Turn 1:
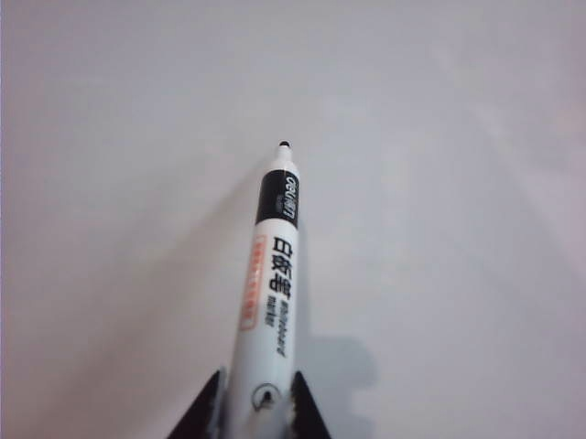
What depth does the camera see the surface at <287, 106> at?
8 inches
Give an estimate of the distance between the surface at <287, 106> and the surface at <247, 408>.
6 inches
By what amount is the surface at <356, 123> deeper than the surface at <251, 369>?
4 inches
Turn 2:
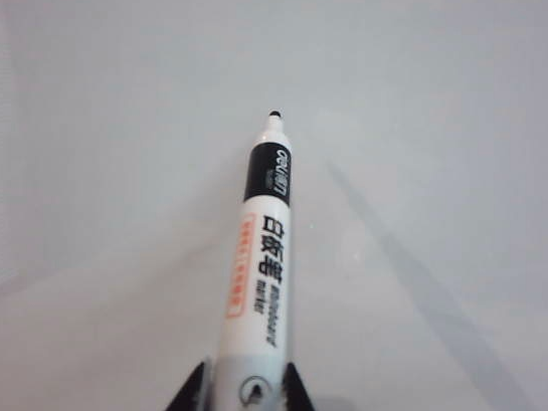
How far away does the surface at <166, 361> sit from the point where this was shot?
11 inches
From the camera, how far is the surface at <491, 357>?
7 inches
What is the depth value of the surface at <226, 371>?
4 inches
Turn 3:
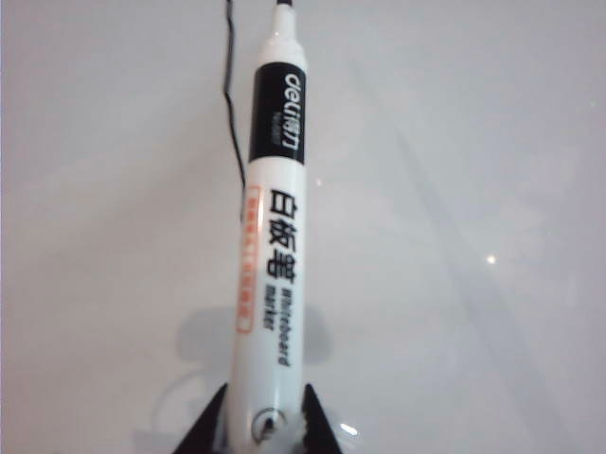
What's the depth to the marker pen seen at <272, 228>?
4 inches
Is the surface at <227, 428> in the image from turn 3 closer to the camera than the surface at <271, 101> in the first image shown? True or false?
True
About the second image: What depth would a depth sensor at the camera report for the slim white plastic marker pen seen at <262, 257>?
5 inches
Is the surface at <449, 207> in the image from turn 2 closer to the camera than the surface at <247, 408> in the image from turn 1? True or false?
False
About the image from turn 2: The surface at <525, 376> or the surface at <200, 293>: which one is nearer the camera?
The surface at <525, 376>
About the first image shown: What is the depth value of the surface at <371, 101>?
8 inches
